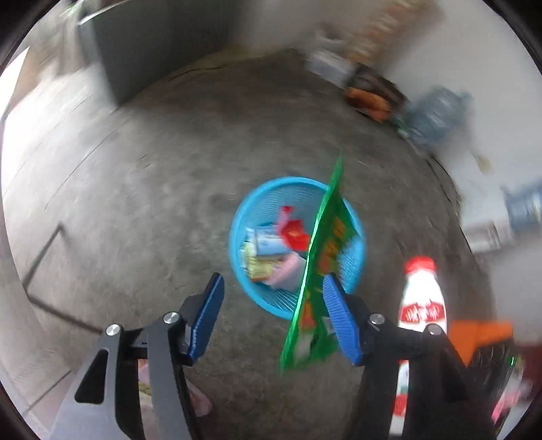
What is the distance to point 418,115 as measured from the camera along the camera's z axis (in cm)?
76.5

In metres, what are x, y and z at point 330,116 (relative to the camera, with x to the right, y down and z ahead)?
(0.238, -0.445, 0.727)

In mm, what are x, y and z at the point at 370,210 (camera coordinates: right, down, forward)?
(338, -61, 651)

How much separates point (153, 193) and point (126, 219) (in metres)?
0.10

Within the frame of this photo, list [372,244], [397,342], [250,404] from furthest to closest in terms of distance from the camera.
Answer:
[372,244] > [250,404] > [397,342]

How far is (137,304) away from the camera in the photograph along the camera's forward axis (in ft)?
1.33

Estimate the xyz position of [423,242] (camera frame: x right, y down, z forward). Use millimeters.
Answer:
(647, 61, 710)

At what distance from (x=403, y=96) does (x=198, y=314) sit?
40.88 inches

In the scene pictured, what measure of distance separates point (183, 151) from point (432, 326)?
619 mm

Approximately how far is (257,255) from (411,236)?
0.66 m

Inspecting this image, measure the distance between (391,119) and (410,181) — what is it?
13.62 inches

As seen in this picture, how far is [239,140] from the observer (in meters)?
0.58

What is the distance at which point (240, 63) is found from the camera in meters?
0.69

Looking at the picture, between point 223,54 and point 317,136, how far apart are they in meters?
0.60

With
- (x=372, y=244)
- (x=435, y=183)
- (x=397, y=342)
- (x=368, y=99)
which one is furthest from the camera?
(x=435, y=183)

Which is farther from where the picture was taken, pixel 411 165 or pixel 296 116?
pixel 411 165

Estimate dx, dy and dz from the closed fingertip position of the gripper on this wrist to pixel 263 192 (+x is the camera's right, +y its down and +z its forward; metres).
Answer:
(-0.013, -0.100, 0.252)

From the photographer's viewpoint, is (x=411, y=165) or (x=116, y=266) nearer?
(x=116, y=266)

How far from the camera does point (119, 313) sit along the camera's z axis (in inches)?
15.23

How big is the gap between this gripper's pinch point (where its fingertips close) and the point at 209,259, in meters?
0.38

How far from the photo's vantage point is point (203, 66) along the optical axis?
0.64 metres

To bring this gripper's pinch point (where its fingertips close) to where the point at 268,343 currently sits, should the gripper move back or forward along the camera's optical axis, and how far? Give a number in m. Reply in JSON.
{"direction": "forward", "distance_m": 0.322}

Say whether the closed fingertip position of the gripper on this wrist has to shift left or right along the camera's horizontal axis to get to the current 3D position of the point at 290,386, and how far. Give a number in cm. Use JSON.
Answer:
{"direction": "right", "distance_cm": 5.3}

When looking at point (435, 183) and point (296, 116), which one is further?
point (435, 183)

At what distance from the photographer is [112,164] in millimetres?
460

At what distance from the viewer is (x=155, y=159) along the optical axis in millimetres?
498

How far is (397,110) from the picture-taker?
0.72 meters
